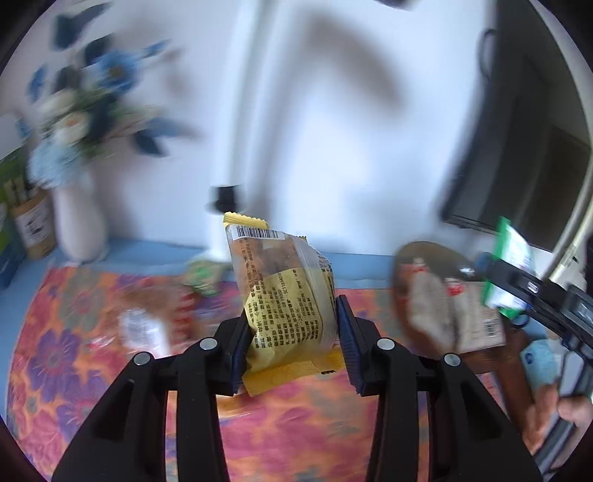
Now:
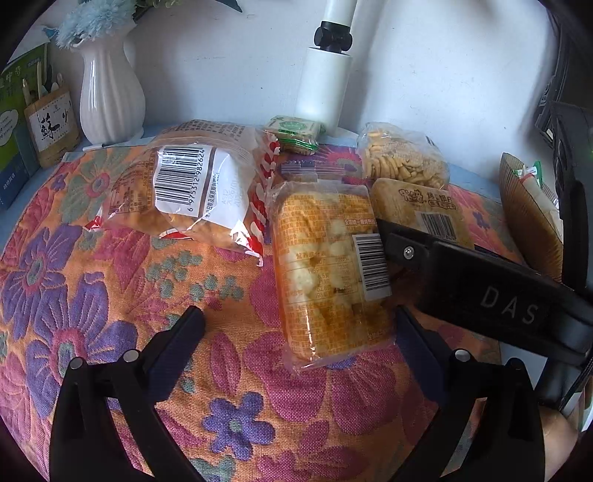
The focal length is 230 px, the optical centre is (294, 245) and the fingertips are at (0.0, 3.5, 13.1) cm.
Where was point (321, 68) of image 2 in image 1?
[219, 226]
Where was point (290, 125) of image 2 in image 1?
[203, 272]
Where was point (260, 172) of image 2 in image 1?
[176, 326]
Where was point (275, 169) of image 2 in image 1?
[190, 315]
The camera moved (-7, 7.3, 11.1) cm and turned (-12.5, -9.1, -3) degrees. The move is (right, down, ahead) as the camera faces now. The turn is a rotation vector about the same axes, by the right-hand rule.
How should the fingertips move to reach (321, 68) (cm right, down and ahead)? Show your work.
Same point in image 1: (219, 226)
Lens distortion: too large to triangulate
Depth ≈ 15.9 cm
Right of the camera ≈ 2.4 cm
Down from the camera ≈ -15.7 cm
From the fingertips = (right, down, depth) − fingertips = (2.4, -15.7, 15.9) − (0.0, 3.5, 13.1) = (2.4, -19.2, 2.8) cm
Would the fingertips close on that exact spot? no
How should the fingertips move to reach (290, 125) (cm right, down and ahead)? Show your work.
Same point in image 1: (203, 272)
Lens distortion: too large to triangulate
Depth ≈ 18.3 cm
Right of the camera ≈ -0.4 cm
Down from the camera ≈ -10.5 cm
From the fingertips = (right, down, depth) − fingertips = (-0.4, -10.5, 18.3) − (0.0, 3.5, 13.1) = (-0.4, -14.0, 5.2) cm
Would the fingertips close on that exact spot? no
